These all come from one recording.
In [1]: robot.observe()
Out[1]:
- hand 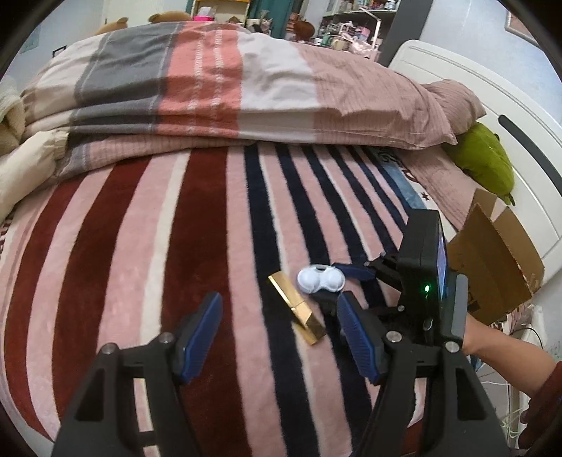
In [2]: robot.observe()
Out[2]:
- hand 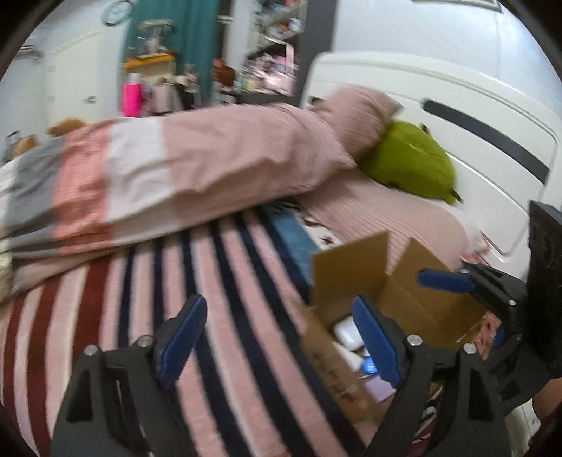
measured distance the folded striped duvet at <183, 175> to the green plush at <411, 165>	23.2in
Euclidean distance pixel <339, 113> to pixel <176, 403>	27.0in
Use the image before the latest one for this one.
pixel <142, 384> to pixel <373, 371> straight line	7.9in
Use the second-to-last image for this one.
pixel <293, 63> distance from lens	14.4in
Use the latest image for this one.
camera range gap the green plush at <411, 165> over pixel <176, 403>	11.8in
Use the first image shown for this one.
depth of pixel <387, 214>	15.1in
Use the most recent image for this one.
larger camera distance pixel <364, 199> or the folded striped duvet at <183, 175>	pixel <364, 199>
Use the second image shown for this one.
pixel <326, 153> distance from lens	18.2in
